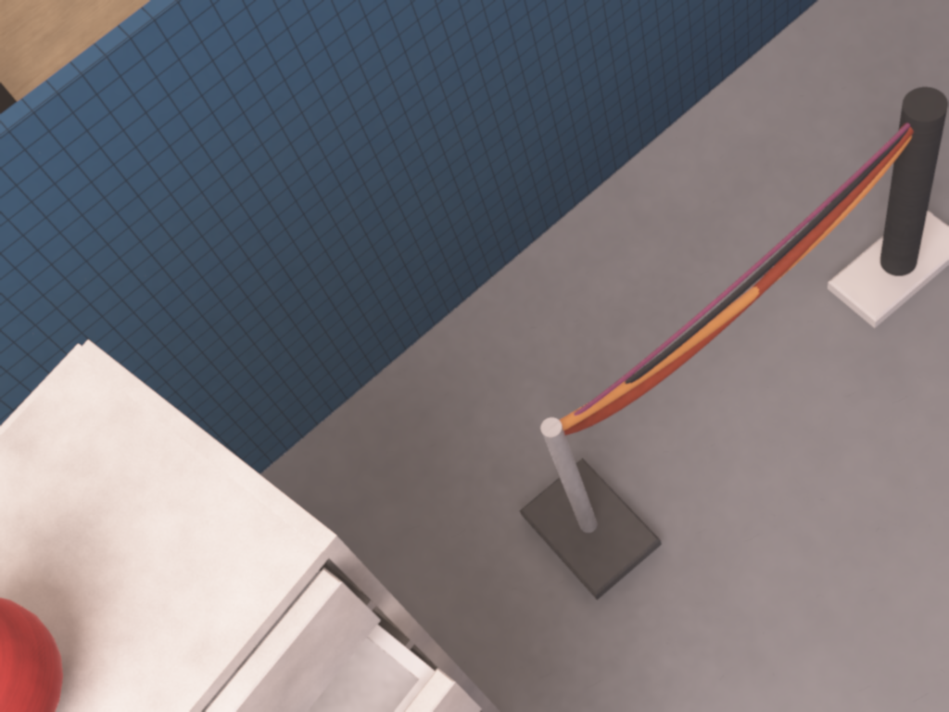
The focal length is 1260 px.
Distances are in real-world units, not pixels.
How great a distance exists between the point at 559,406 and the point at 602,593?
167 millimetres

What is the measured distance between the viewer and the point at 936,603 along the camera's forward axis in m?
0.927

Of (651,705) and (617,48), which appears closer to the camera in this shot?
(651,705)

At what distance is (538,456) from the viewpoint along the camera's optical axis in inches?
41.11

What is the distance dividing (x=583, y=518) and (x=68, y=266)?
514mm

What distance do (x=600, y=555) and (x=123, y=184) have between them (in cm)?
52.0

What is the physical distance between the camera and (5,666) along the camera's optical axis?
0.530 meters

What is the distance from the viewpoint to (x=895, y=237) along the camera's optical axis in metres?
0.987

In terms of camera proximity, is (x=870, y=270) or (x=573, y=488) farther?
(x=870, y=270)

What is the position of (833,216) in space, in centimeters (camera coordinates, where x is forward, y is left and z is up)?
(88.2, -25.1, 9.7)

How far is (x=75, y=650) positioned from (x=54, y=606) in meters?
0.026

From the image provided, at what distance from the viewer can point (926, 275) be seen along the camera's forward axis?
103.0 cm

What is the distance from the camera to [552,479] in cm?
103.2

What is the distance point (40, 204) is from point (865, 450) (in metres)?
0.701

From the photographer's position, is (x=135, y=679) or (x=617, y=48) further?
(x=617, y=48)

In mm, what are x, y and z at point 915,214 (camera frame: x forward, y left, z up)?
(953, -332, 107)

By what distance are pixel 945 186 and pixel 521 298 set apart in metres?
0.375

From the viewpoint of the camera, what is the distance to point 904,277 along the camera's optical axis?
1032 mm

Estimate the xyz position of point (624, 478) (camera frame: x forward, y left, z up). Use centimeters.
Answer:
(102.0, -12.1, -9.9)

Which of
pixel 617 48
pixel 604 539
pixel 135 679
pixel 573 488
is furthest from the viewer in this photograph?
pixel 617 48

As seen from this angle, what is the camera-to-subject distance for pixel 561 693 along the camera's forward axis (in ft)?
3.127

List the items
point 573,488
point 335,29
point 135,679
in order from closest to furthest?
point 135,679, point 573,488, point 335,29

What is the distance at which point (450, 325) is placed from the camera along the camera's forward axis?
1.118m
